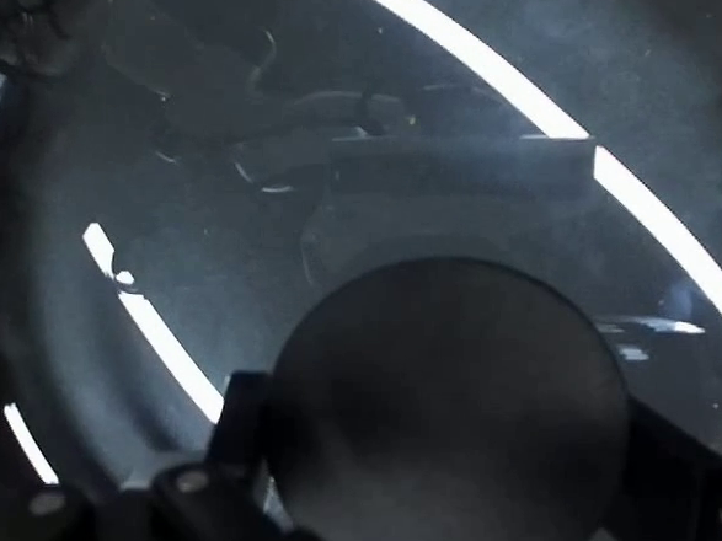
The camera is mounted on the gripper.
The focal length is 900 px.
**Question:** Between the point at (424, 446) and the point at (81, 296), how far is it? (Unit: centimetres)
**Answer:** 16.5 cm

**Question:** Distance of the point at (97, 294) relative to the point at (348, 392)? (Unit: centimetres)
**Answer:** 15.5 cm

**Question:** Identify whichever of the point at (572, 92) and the point at (424, 446) lies farther from the camera.
**Answer:** the point at (572, 92)

**Question:** Please tell me the depth of the point at (314, 193) as seen from the camera. (Unit: centimetres)
**Answer:** 27.3 cm

**Question:** Can you measure the point at (314, 193) to the point at (518, 11)? (Unit: centimetres)
**Answer:** 7.6 cm

**Question:** am i right that the point at (518, 11) is further from camera than the point at (348, 392)
True or false?
**Answer:** true

